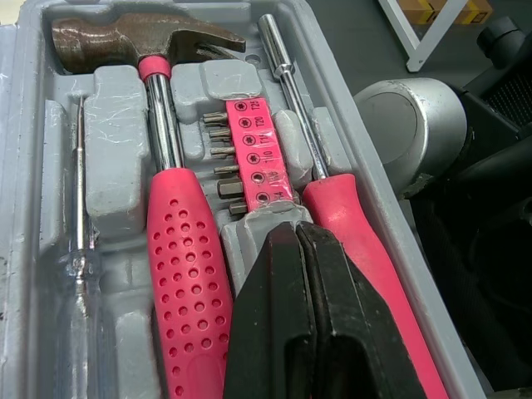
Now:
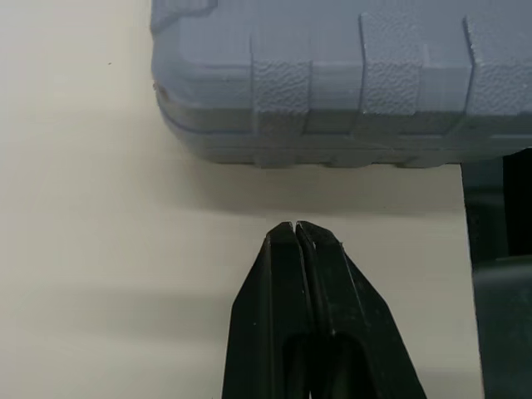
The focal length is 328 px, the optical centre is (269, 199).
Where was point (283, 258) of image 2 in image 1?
on the gripper
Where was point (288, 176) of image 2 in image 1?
out of view
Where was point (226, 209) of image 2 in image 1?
out of view
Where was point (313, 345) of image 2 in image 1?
on the gripper
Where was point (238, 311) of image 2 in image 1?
on the gripper
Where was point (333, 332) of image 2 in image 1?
on the gripper
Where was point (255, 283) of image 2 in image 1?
on the gripper
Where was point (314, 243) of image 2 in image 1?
on the gripper
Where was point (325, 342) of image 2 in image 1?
on the gripper
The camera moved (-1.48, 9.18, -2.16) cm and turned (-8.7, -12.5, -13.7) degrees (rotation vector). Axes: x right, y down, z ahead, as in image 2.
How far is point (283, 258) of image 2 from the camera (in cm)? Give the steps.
Same point in image 1: it moves with the camera, so can't triangulate
Estimated depth ≈ 7.2 cm
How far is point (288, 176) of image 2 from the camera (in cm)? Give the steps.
Same point in image 1: out of view, so can't triangulate
Estimated depth ≈ 10.8 cm
